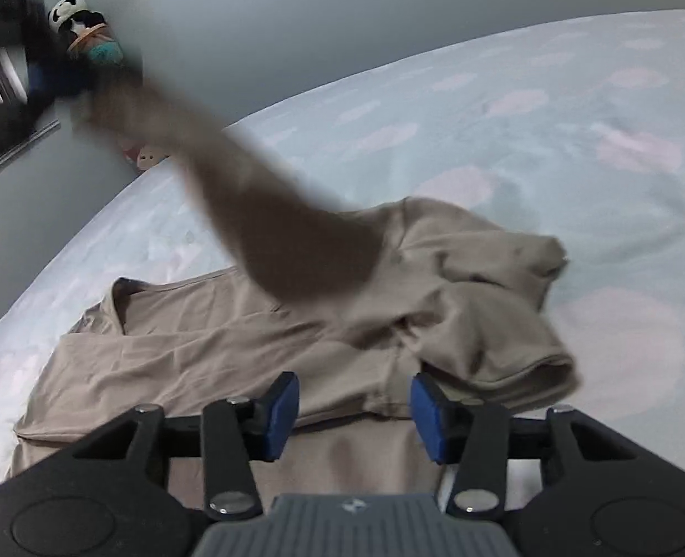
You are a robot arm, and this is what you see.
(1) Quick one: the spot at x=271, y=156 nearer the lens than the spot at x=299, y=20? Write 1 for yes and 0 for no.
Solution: 1
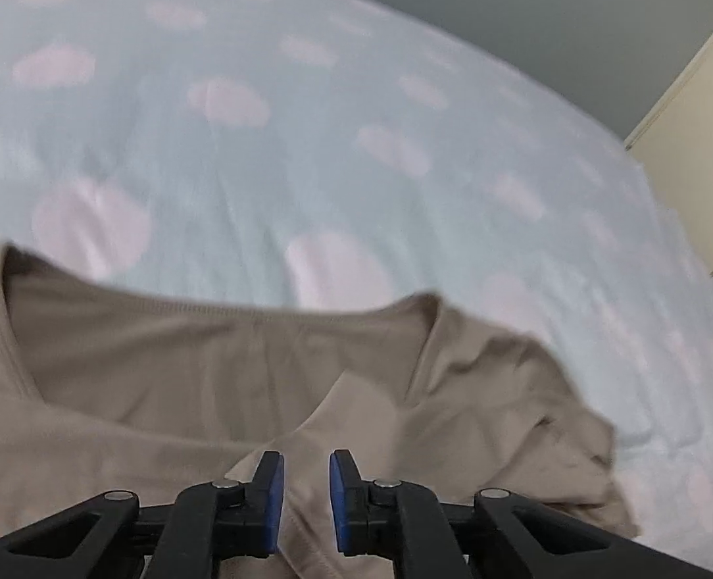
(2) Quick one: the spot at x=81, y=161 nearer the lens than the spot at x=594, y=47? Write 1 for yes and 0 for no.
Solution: 1
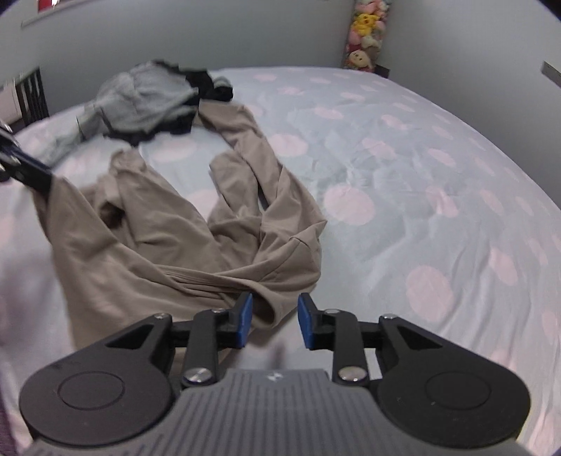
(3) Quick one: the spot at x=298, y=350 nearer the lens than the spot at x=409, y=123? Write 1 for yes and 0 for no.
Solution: 1
